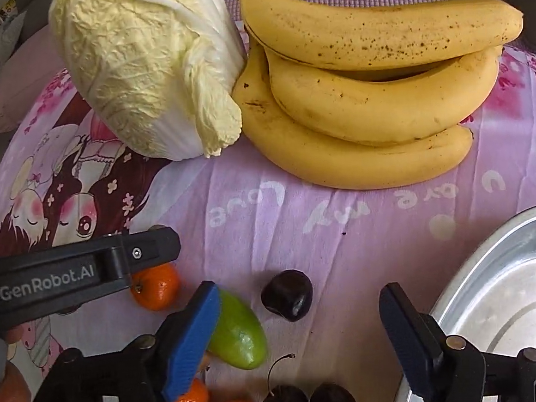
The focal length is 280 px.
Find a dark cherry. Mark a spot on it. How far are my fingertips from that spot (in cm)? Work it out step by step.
Where the fingertips would meet: pixel (300, 287), depth ≈ 12.9 cm
Dark cherry: pixel (286, 295), depth ≈ 15.5 cm
Forward = object depth − fingertip depth = 15.5 − 12.9 = 2.6 cm
Right of the fingertips ≈ -0.7 cm
Down from the fingertips ≈ 1.2 cm
Total distance = √(forward² + right² + down²) = √(2.6² + (-0.7)² + 1.2²) = 2.9 cm
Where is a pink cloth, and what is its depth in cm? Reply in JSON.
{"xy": [339, 217], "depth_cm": 18.4}
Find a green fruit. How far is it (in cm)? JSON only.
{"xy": [238, 337], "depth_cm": 14.6}
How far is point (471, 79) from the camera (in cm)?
13.7
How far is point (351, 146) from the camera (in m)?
0.170
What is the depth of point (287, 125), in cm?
16.9
